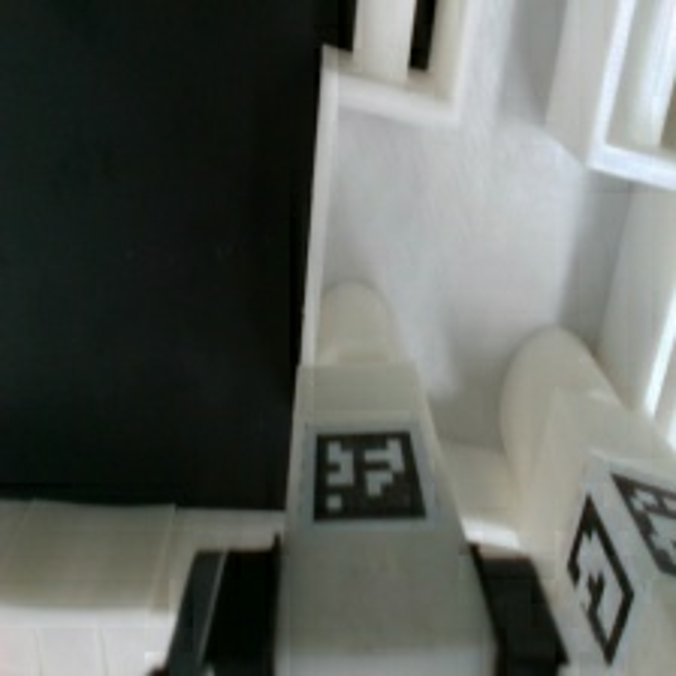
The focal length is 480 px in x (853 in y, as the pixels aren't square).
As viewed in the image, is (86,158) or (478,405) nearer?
(86,158)

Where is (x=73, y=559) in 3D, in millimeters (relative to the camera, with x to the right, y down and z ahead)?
(-89, 42, 158)

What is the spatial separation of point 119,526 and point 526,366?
5.56 inches

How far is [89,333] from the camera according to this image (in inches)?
6.04

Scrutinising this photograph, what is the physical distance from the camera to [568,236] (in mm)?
150

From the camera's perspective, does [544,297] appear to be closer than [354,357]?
No

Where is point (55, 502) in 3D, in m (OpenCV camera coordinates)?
(-0.100, 0.033, 0.168)

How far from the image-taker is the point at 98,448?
0.536ft

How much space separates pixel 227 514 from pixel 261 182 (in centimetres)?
7.0

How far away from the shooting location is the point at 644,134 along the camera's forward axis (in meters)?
0.133

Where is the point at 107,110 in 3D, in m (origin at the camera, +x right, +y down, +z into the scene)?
(-0.068, -0.036, 0.137)

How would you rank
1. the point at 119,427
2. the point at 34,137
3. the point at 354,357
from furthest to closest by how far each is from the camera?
the point at 119,427
the point at 34,137
the point at 354,357

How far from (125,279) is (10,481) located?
6.2cm

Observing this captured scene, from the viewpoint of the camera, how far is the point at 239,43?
0.134 meters

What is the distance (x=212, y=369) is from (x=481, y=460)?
0.297 ft

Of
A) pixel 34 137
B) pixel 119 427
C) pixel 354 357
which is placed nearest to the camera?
pixel 354 357

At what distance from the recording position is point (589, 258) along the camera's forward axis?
0.153 m

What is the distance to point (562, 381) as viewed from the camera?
0.454 ft

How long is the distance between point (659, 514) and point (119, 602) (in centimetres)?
15.0

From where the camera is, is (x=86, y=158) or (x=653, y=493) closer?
(x=653, y=493)

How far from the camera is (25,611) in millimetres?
145

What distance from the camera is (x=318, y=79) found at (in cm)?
13.7

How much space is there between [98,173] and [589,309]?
0.511 ft
